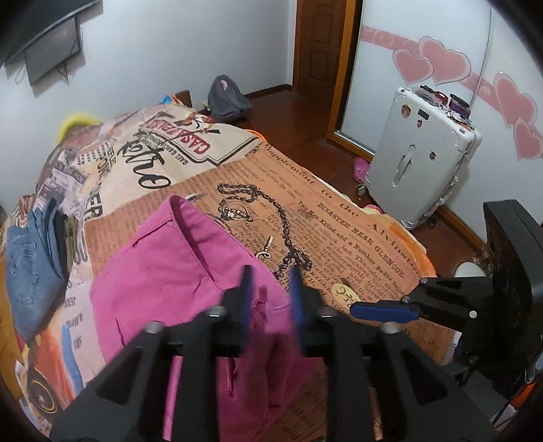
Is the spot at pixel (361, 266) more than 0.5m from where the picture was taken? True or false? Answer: false
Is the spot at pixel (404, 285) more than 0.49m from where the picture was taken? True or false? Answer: false
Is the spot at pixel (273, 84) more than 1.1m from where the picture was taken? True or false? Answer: true
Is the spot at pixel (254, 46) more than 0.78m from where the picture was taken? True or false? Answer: true
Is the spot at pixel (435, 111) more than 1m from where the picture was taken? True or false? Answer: false
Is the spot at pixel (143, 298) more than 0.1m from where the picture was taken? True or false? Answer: true
